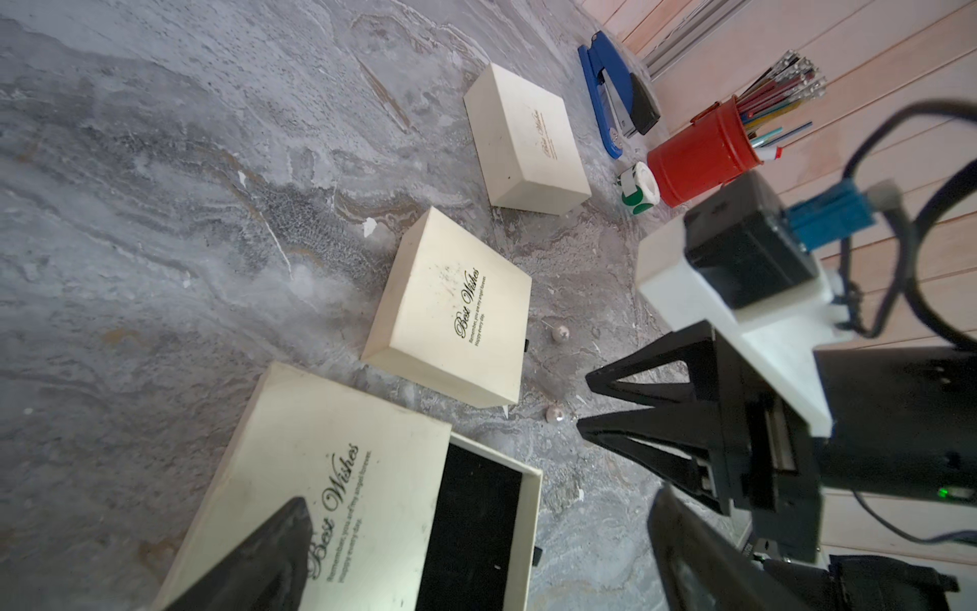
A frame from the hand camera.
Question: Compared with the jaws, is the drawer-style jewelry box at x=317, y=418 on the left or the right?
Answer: Left

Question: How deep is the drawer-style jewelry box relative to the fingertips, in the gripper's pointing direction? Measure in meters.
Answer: Approximately 0.032 m

